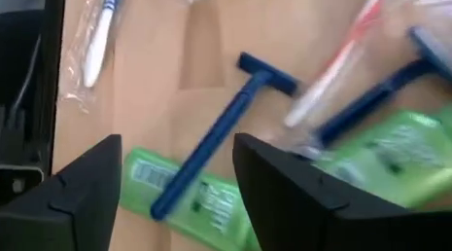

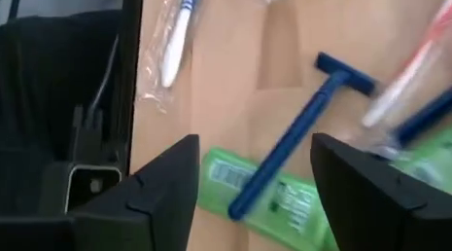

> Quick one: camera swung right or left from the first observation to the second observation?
left
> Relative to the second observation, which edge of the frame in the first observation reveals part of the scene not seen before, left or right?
right
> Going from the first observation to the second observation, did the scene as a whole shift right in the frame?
yes
